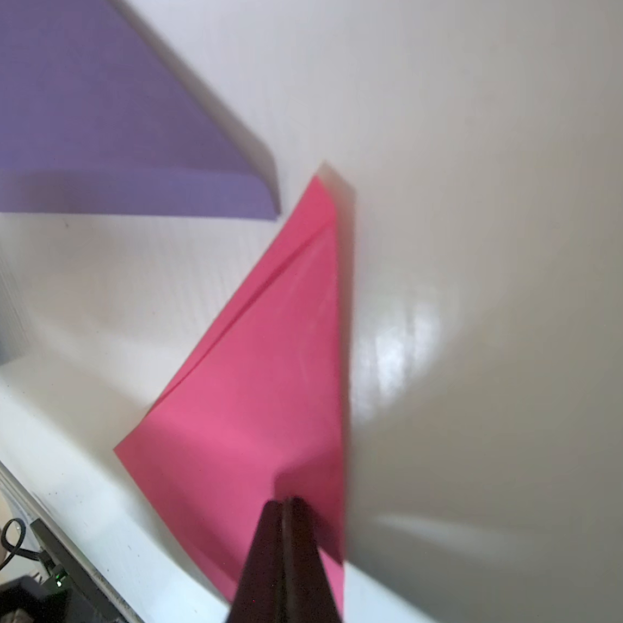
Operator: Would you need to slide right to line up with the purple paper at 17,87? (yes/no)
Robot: No.
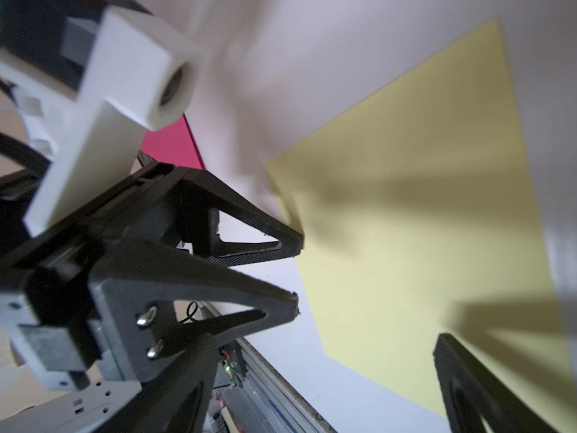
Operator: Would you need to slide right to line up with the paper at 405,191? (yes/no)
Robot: Yes.
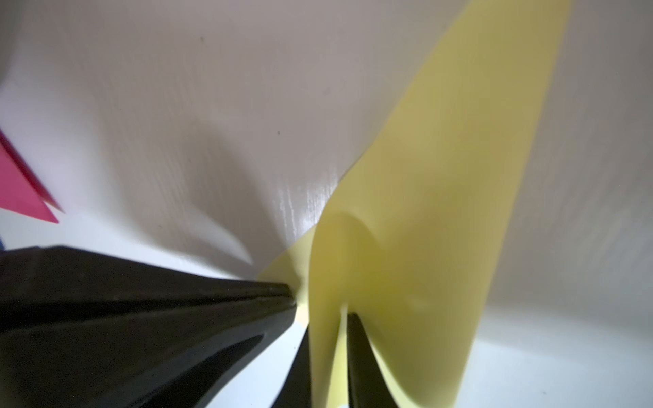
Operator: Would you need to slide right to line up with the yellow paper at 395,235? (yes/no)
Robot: Yes.
